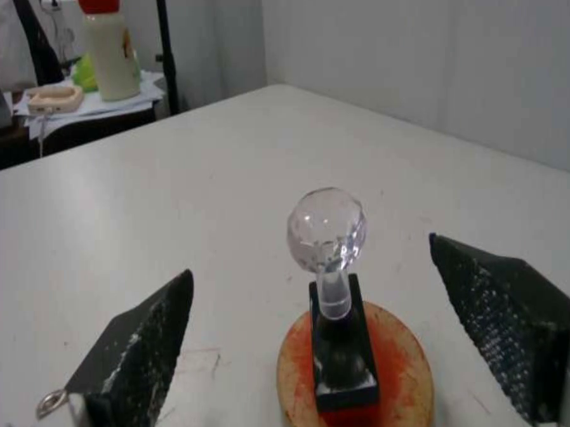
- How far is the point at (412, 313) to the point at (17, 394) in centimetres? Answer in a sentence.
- A straight line from the point at (412, 313) to the point at (17, 394) would be 23.1 centimeters long.
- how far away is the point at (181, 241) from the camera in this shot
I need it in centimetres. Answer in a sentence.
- The estimated depth of the point at (181, 241) from the camera is 26.2 centimeters.
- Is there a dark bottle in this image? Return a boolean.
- False
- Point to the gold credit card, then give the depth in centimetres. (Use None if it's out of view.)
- None
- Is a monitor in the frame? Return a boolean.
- False
